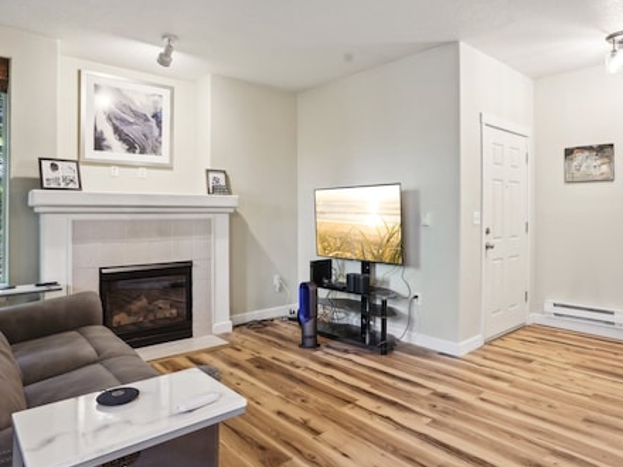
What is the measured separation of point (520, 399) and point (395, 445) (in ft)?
3.26

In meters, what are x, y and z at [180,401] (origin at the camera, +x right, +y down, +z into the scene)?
(-0.36, 0.47, 1.31)

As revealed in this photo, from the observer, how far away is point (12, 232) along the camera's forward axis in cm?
360

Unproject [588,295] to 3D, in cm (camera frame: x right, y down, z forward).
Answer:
(268, 59, 406)

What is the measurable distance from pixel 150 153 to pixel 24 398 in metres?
3.15

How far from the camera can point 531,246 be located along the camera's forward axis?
14.5ft

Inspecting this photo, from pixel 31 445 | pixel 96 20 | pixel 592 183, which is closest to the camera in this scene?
pixel 31 445

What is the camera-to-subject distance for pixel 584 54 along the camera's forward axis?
3.60 m

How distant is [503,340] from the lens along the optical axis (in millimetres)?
3950

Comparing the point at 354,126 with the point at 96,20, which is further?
the point at 354,126

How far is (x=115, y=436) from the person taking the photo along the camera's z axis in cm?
114

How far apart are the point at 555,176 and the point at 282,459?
147 inches

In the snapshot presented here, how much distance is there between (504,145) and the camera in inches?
157

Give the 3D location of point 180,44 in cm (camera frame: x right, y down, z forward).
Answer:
(-110, -161, 376)

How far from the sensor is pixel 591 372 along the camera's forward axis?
312cm

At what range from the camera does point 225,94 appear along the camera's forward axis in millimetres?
4652

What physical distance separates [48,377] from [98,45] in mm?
2847

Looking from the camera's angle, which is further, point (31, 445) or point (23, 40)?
point (23, 40)

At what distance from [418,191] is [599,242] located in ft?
6.07

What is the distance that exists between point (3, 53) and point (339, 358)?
352 centimetres

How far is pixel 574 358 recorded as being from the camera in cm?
342

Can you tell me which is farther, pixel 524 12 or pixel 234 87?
pixel 234 87

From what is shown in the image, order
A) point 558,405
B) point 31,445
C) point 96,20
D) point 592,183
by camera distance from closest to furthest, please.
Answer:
point 31,445
point 558,405
point 96,20
point 592,183
